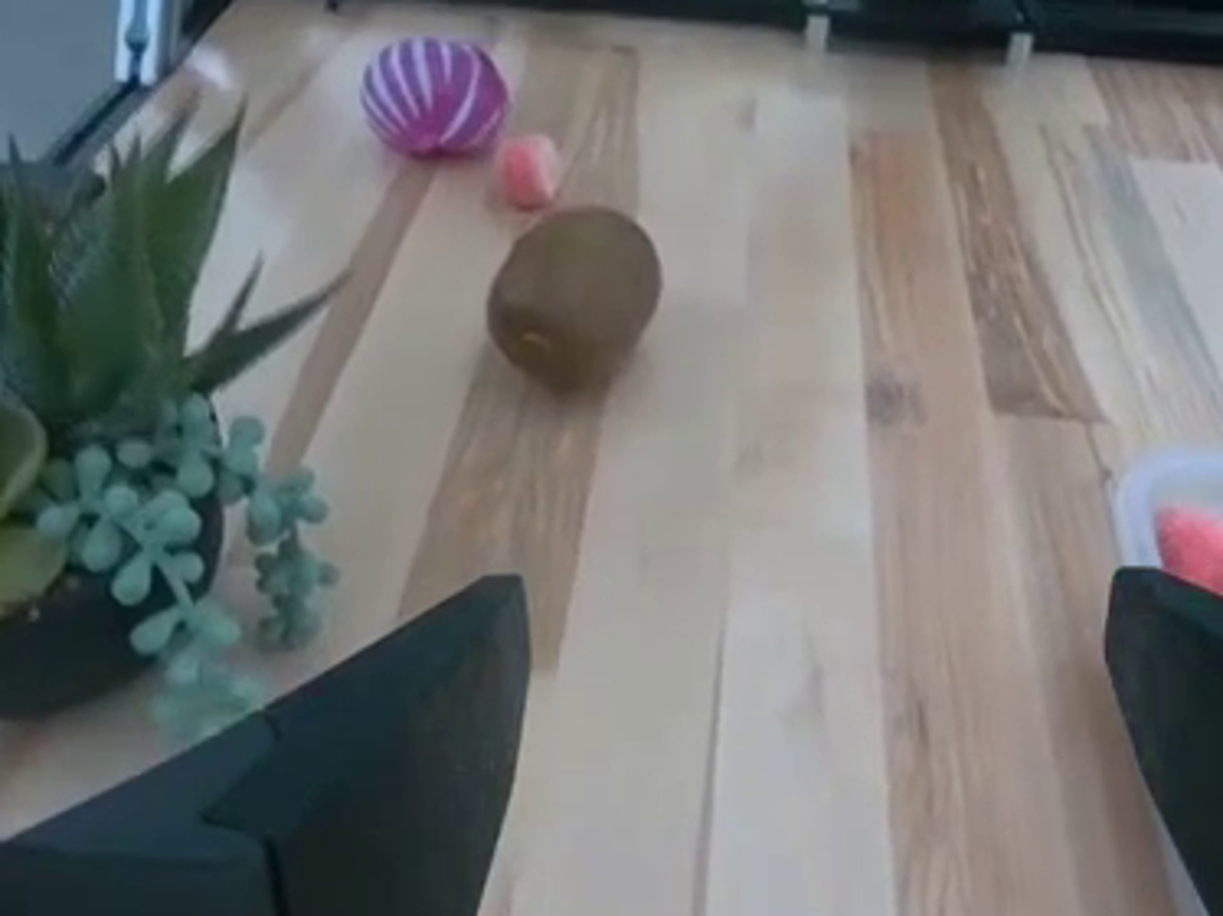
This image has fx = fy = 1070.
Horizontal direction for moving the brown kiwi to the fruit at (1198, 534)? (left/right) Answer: right
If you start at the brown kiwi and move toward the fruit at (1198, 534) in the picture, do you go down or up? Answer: down
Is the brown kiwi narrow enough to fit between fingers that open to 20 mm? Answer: nope
